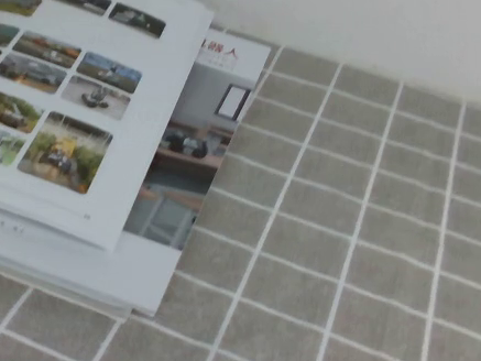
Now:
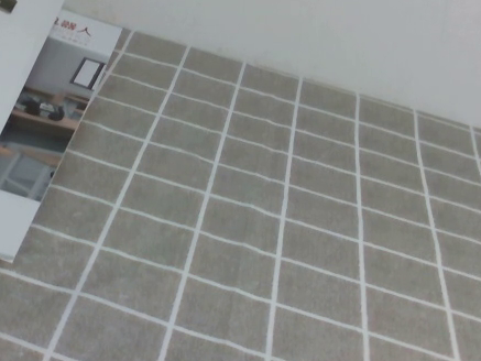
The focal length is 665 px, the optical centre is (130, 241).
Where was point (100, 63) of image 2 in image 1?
[246, 89]
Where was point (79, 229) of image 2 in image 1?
[219, 277]
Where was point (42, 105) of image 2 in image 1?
[186, 140]
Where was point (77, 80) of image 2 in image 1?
[222, 111]
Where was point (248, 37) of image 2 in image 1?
[407, 56]
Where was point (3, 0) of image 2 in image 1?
[153, 24]
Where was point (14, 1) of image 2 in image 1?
[163, 24]
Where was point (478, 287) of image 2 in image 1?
out of view
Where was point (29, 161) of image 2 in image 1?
[171, 205]
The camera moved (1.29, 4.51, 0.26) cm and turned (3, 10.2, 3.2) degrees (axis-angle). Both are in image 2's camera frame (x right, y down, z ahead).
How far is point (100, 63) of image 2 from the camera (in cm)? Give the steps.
Same point in image 1: (246, 89)
Lens distortion: small
Without the rotation = (246, 89) rotated by (-3, -10.2, -3.2) degrees = (118, 124)
Disparity in y = 124 − 63 = 61 px
Pixels from centre = 124 − 241 = -117 px
Depth = (focal length × move down − pixels from centre × move ahead) ÷ disparity = (665 × 4.51 − (-117) × 0.26) ÷ 61 = (2999.15 − (-30.42)) ÷ 61 = 3029.57 ÷ 61 = 49.7 cm
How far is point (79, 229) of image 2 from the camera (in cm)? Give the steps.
Same point in image 1: (219, 277)
Lens distortion: small
Without the rotation = (219, 277) rotated by (-3, -10.2, -3.2) degrees = (103, 310)
Disparity in y = 310 − 229 = 81 px
Pixels from centre = 310 − 241 = 69 px
Depth = (focal length × move down − pixels from centre × move ahead) ÷ disparity = (665 × 4.51 − 69 × 0.26) ÷ 81 = (2999.15 − 17.94) ÷ 81 = 2981.21 ÷ 81 = 36.8 cm
